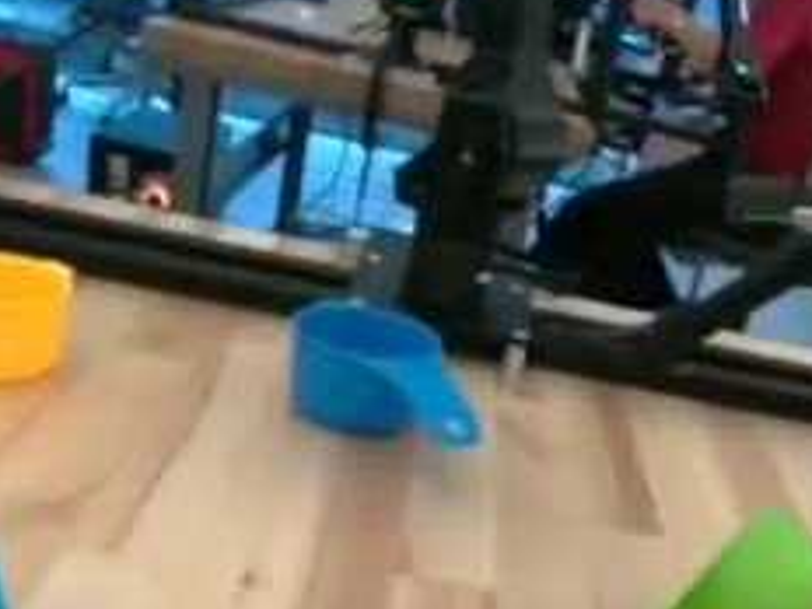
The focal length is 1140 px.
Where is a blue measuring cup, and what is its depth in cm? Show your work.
Pixel: (376, 383)
Edge pixels: (297, 362), (457, 381)
Size in the image = √((457 - 297)² + (381 - 362)²) = 161 px
Physical size ≈ 8.7 cm
Distance = focal length · physical size / size in the image = 1140 · 8.7 / 161 = 61.6 cm
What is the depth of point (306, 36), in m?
2.014
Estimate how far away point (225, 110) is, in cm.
203.4
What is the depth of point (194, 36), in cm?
184.1
